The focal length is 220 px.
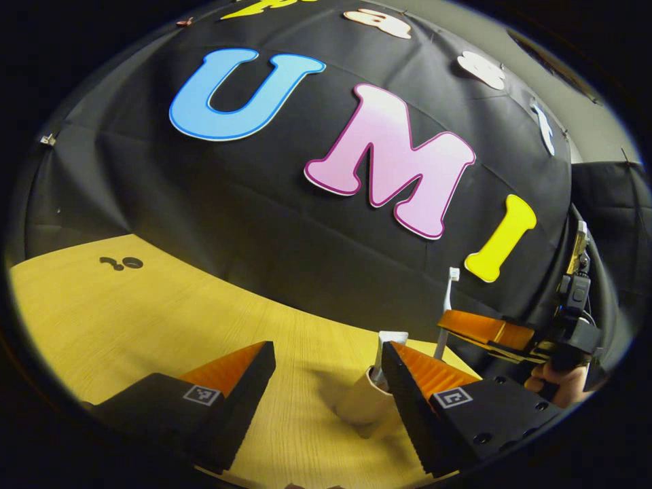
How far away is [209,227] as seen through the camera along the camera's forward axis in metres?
0.45

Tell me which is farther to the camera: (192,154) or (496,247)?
(496,247)

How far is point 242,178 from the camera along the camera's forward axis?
1.353ft

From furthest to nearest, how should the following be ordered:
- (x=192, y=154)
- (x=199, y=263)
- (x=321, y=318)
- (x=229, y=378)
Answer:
(x=321, y=318) → (x=199, y=263) → (x=192, y=154) → (x=229, y=378)

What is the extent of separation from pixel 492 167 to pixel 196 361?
80.7 cm

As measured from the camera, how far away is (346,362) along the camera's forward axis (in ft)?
1.29

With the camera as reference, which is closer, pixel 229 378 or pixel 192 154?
pixel 229 378

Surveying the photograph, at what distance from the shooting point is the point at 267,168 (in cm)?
41.0

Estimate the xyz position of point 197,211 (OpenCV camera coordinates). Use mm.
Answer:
(-295, -87, 431)

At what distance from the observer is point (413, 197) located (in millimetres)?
445

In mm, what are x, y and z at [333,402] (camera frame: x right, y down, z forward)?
(10, 280, 255)

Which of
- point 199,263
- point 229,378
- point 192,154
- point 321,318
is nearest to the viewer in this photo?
point 229,378

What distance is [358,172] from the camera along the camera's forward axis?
424 millimetres

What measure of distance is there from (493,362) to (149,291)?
1.17 metres

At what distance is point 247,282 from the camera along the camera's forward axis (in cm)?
51.8

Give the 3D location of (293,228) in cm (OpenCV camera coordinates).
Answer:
(-6.9, -3.9, 46.2)

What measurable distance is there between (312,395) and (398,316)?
1.251 ft

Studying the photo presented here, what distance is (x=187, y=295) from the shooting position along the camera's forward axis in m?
0.39

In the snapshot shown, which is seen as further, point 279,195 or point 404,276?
point 404,276

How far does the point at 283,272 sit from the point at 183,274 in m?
0.27

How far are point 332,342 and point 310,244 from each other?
26.3 cm

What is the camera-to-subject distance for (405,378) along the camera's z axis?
0.09 meters

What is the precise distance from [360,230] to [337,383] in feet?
1.17
